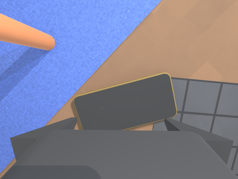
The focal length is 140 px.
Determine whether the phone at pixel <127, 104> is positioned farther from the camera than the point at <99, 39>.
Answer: no
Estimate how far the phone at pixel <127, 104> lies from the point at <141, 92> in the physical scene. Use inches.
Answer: 1.1
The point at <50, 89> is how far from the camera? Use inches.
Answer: 33.6
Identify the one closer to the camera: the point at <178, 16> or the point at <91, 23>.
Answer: point at <178, 16>
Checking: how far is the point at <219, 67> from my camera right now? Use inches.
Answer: 7.9
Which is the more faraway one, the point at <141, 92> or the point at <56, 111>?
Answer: point at <56, 111>
